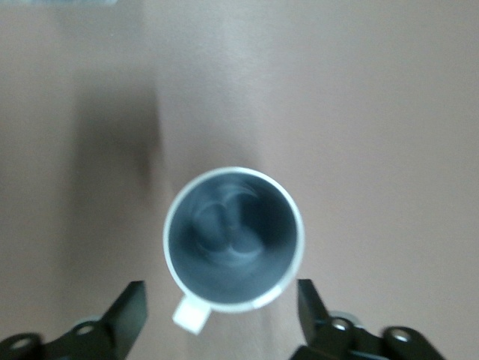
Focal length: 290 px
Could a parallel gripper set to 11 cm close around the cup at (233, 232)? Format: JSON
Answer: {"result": true}
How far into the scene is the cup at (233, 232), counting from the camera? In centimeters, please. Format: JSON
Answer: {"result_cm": 25}
